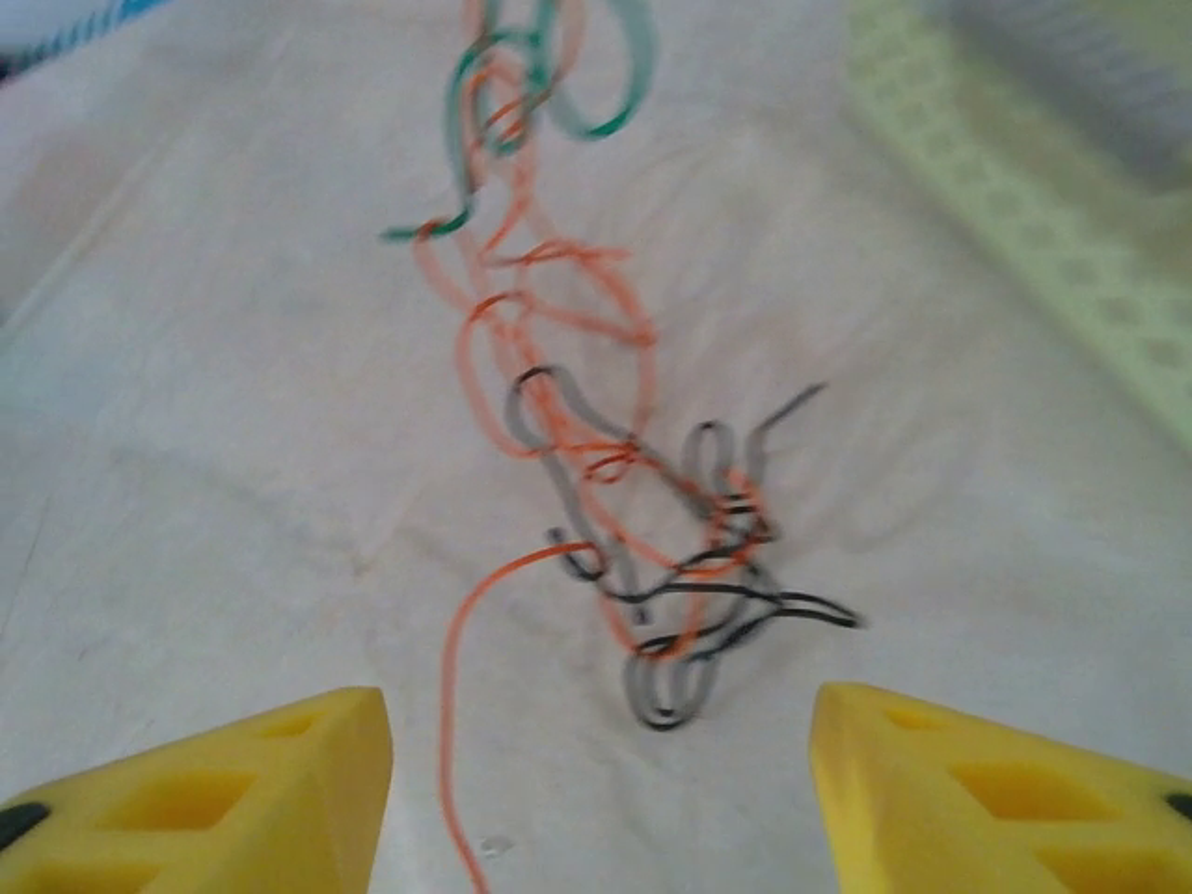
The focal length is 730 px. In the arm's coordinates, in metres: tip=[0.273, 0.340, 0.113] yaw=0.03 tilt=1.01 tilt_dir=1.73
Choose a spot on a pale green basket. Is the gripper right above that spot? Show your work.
Pale green basket: at (1099, 246)
Going straight down, the gripper lands at: (680, 798)
Error right in the image ≈ 0.111 m
Error up in the image ≈ 0.112 m
Image right, in the arm's axes = (cos(yaw), sin(yaw)) = (cos(0.03), sin(0.03)) = (1.000, 0.030)
Image up, in the arm's axes = (-sin(yaw), cos(yaw)) = (-0.030, 1.000)
Move = error right × image right + error up × image up = 0.111 × (1.000, 0.030) + 0.112 × (-0.030, 1.000) = (0.108, 0.115) m
Goal = tip + move = (0.273, 0.340) + (0.108, 0.115) = (0.381, 0.455) m
Distance to move = √(0.108² + 0.115²) = 0.158 m
Lined up (within 0.02 m)? 0.158 ≥ 0.02, so no
